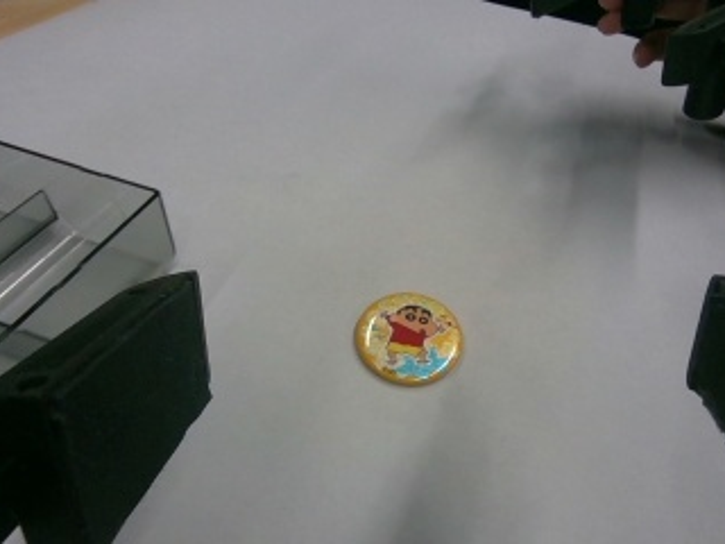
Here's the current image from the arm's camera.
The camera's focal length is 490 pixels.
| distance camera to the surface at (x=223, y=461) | 17.1 centimeters |
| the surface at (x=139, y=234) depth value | 19.0 centimeters |
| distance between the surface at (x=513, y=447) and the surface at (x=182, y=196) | 19.8 centimeters |
